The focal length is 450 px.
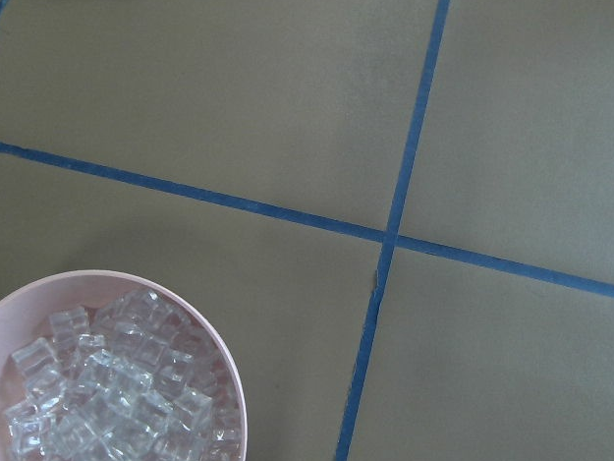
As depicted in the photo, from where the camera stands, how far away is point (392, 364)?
0.371m

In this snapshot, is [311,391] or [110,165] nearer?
[311,391]

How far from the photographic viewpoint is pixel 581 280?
0.373 metres

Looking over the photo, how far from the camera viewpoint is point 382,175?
0.392m

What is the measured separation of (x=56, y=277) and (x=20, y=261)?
0.136m

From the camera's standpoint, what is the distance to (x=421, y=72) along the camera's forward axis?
402mm

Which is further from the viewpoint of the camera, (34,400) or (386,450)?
(386,450)

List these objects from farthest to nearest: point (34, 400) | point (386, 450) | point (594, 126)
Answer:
point (594, 126), point (386, 450), point (34, 400)

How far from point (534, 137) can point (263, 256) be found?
0.254 m

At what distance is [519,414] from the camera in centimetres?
36.2

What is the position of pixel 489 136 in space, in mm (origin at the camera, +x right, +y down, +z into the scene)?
(158, -81, 392)

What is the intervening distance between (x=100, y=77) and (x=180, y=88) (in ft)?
0.249

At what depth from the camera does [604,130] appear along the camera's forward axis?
389mm

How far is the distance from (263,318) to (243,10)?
0.920ft

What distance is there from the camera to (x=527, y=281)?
37.5 cm

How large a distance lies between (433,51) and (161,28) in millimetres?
249

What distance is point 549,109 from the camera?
393 mm

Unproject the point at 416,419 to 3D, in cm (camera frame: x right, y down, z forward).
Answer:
(8.7, 15.1, 36.5)

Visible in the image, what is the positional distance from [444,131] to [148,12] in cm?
29.3

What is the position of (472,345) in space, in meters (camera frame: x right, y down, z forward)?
(0.134, 0.094, 0.370)

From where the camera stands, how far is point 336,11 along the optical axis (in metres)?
0.413

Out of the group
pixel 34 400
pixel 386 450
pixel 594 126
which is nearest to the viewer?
pixel 34 400

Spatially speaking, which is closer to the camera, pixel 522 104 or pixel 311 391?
pixel 311 391
